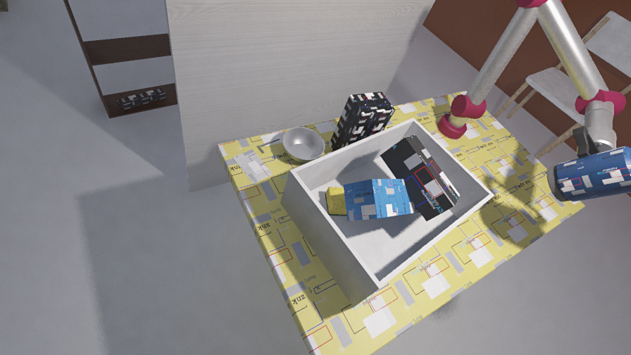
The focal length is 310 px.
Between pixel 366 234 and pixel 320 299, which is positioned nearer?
pixel 320 299

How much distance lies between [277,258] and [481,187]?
1.561 feet

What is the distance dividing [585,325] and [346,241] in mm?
1729

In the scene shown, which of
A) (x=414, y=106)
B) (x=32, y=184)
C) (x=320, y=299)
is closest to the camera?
(x=320, y=299)

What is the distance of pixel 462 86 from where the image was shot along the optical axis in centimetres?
259.1

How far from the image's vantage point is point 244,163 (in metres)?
0.716

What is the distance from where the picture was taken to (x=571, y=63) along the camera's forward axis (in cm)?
72.5

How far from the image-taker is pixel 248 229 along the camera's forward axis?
4.516 feet

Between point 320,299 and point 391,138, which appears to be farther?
point 391,138

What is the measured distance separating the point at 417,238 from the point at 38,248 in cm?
131.8

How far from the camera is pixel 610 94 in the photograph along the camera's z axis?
71.8cm

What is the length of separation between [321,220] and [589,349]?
5.617ft

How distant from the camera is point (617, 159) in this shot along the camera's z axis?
535 millimetres

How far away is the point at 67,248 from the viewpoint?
45.35 inches

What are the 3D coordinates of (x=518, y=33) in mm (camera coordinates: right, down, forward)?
(493, -349, 751)

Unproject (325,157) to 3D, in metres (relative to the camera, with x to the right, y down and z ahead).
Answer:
(0.021, -0.041, 0.628)

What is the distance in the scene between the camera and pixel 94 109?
60.74 inches
